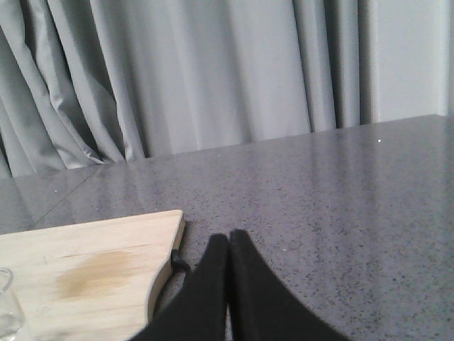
1. How long is a straight line from the fingertips to the board at (93,278)? [centimetres] Round it. Don't use digits.
twenty-two centimetres
